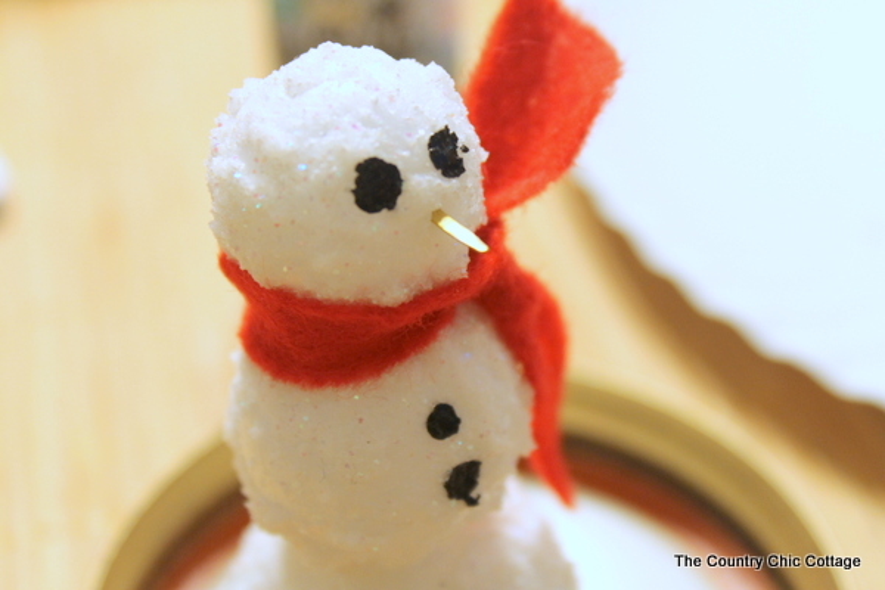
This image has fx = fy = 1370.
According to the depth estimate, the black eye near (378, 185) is 5 inches from the camera.
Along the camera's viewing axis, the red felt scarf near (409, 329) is 5 inches out.
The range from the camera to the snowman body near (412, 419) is 5 inches.
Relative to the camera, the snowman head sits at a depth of 5 inches.
